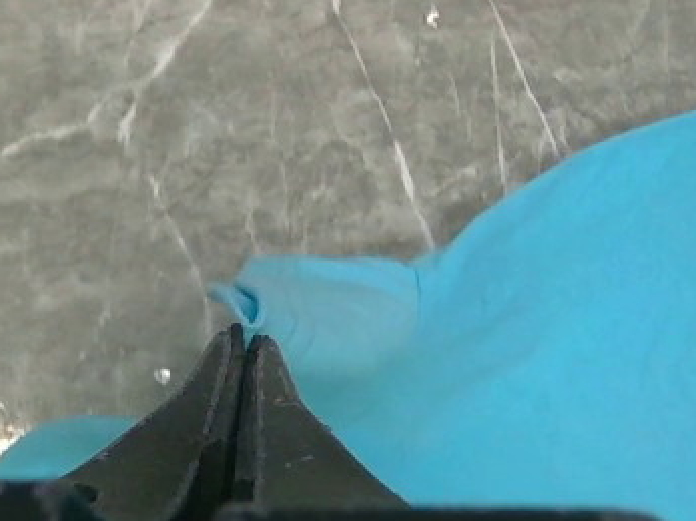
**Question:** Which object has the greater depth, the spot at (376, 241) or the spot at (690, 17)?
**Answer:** the spot at (690, 17)

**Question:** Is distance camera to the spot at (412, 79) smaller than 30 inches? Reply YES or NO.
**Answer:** YES

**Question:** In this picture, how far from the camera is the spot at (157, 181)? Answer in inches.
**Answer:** 14.2 inches

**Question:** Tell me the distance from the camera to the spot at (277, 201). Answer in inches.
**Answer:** 15.0 inches

